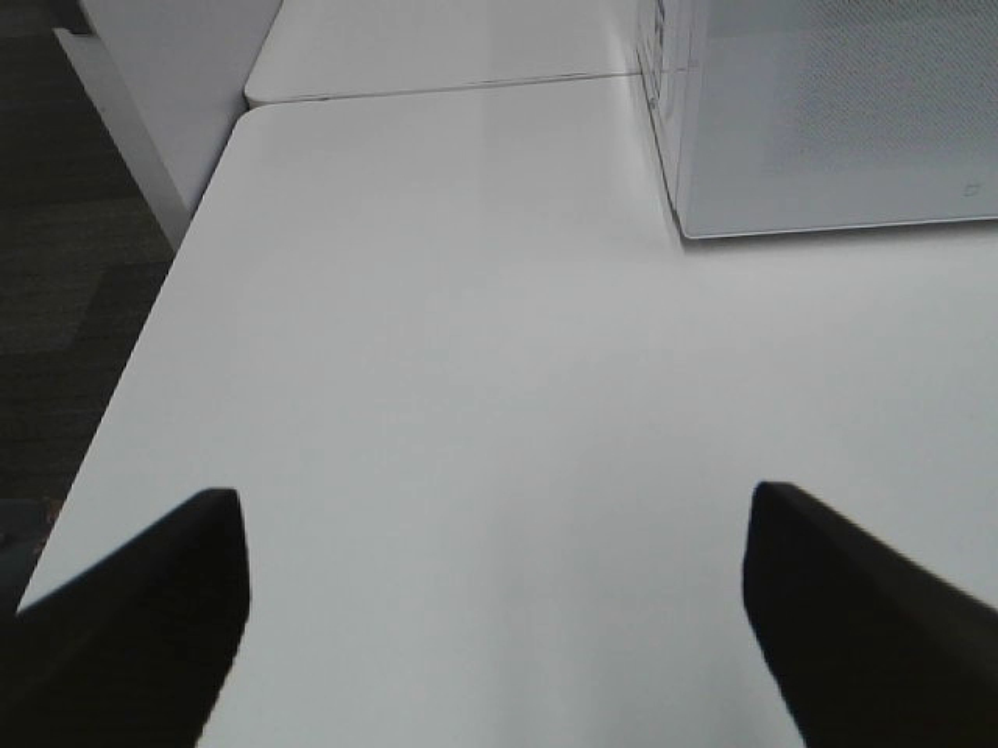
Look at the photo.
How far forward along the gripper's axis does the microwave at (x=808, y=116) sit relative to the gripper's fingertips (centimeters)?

33.7 centimeters.

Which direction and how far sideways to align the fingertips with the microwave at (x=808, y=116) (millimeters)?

Right by 176 millimeters.

